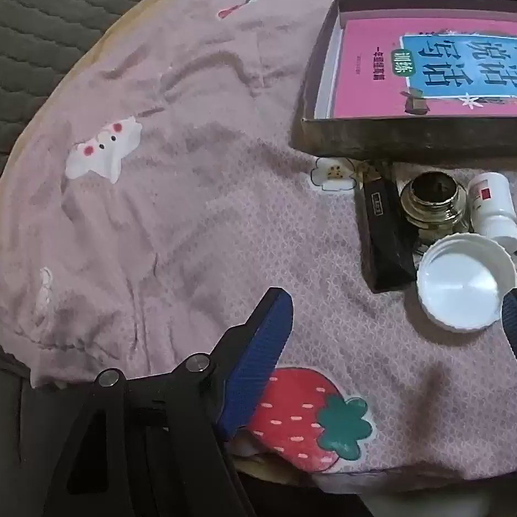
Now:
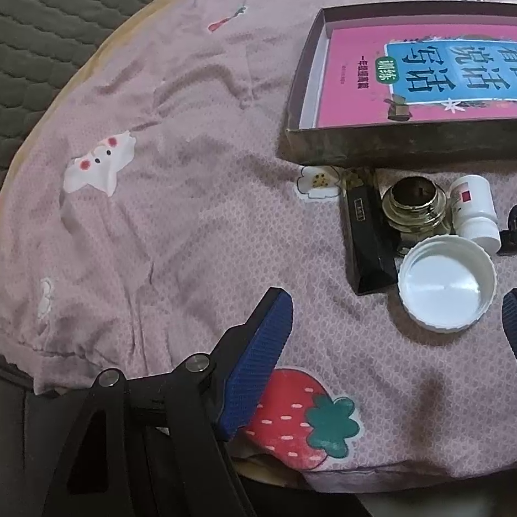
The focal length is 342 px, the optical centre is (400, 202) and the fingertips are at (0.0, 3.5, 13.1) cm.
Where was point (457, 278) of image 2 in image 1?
[477, 278]
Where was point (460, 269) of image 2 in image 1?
[480, 268]
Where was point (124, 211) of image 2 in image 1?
[128, 200]
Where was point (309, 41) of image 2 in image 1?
[323, 30]
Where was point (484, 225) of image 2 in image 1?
[503, 224]
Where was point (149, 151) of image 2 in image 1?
[155, 137]
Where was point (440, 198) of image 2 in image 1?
[461, 195]
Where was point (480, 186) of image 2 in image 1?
[499, 184]
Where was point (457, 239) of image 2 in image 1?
[478, 238]
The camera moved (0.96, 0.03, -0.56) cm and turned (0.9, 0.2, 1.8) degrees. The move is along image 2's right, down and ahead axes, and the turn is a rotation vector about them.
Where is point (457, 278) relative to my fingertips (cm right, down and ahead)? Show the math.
In image 1: (477, 278)
Lens distortion: small
Corrected for the turn = (477, 278) rotated by (-0.9, -0.2, -1.8) degrees = (478, 281)
Shift in x = 478 - 457 = 21 px
Pixels from centre = 478 - 400 = 78 px
Depth = (focal length × move right - pixels from centre × move ahead) / shift = (342 × 0.96 - 78 × (-0.56)) / 21 = (328.32 - (-43.68)) / 21 = 372 / 21 = 17.7 cm
Right of the camera ≈ 3.0 cm
Down from the camera ≈ 4.1 cm
From the fingertips = (right, down, depth) - fingertips = (3.0, 4.1, 17.7) - (0.0, 3.5, 13.1) = (3.0, 0.6, 4.6) cm
Is that point where the fingertips would close? no
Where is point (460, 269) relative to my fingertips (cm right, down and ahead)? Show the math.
In image 1: (480, 268)
Lens distortion: small
Corrected for the turn = (480, 268) rotated by (-0.9, -0.2, -1.8) degrees = (481, 271)
Shift in x = 481 - 460 = 21 px
Pixels from centre = 481 - 400 = 81 px
Depth = (focal length × move right - pixels from centre × move ahead) / shift = (342 × 0.96 - 81 × (-0.56)) / 21 = (328.32 - (-45.36)) / 21 = 373.68 / 21 = 17.8 cm
Right of the camera = (x - centre x) × depth / focal length = (460 - 400) × 17.8 / 342 = 3.1 cm
Down from the camera = (y - centre y) × depth / focal length = (269 - 202) × 17.8 / 342 = 3.5 cm
From the fingertips = (right, down, depth) - fingertips = (3.1, 3.5, 17.8) - (0.0, 3.5, 13.1) = (3.1, 0.0, 4.7) cm
Is that point where the fingertips would close? no
